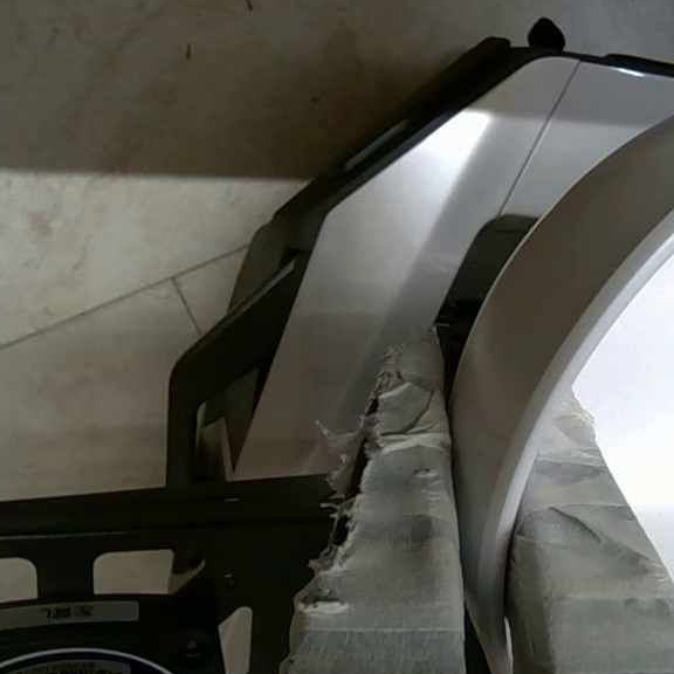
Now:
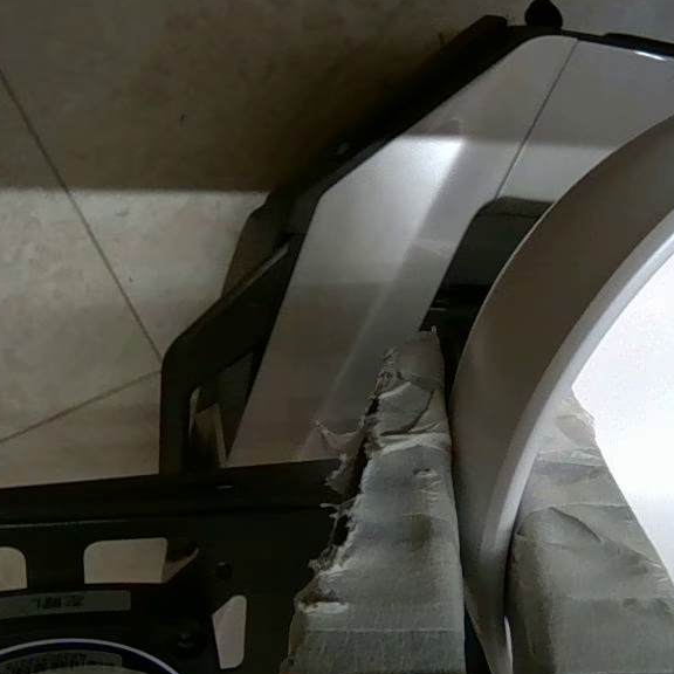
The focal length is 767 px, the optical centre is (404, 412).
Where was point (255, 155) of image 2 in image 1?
[46, 128]
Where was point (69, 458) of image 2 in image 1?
out of view
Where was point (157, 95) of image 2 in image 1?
out of view
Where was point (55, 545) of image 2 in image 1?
moved
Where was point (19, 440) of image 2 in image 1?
out of view
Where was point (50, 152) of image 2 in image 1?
out of view
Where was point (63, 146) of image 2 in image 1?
out of view
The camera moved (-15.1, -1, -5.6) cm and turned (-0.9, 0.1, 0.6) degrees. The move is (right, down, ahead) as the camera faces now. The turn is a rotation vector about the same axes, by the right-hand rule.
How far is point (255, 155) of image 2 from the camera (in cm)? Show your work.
In image 1: (46, 128)
Lens distortion: small
Corrected for the turn = (46, 128) rotated by (0.9, -0.1, -0.6) degrees = (39, 118)
Shift in x = 39 - 255 = -216 px
Pixels from centre = 39 - 404 = -365 px
Depth = (focal length × move right - pixels from centre × move ahead) / shift = (767 × (-15.1) - (-365) × (-5.6)) / (-216) = (-11581.7 - 2044) / (-216) = -13625.7 / (-216) = 63.1 cm
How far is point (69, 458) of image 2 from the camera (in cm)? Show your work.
In image 1: out of view, so can't triangulate
Depth by eye ≈ 69.7 cm
